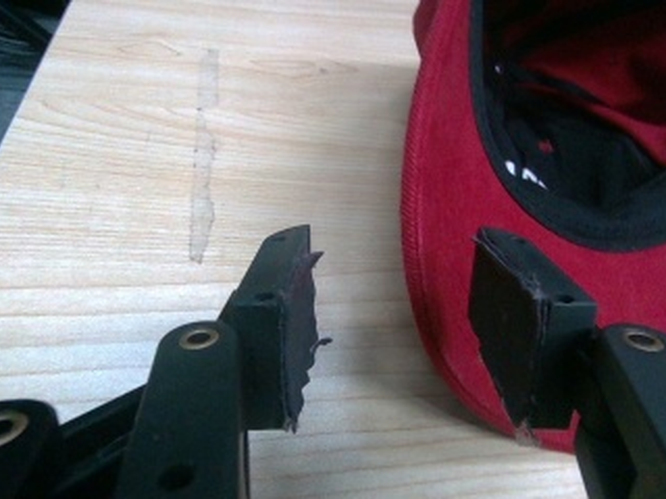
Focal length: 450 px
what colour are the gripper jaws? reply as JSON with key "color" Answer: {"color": "black"}
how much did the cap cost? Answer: can't tell from the photo
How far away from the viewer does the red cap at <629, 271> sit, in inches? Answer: 7.6
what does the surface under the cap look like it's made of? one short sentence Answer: It looks like wood or a wood-grain laminate.
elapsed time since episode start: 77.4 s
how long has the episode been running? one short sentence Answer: The episode has been running for 77.4 s.
